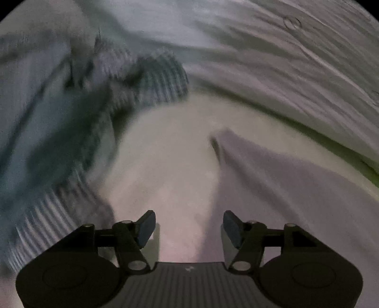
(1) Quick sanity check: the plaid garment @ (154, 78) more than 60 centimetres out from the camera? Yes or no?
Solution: no
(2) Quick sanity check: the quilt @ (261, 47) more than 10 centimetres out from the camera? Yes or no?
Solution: yes
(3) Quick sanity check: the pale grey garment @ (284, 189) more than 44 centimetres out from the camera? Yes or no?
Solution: no
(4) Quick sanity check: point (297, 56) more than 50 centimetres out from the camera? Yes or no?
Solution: no
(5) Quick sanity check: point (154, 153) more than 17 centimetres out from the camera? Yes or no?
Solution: yes
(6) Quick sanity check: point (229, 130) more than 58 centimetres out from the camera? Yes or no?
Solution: no
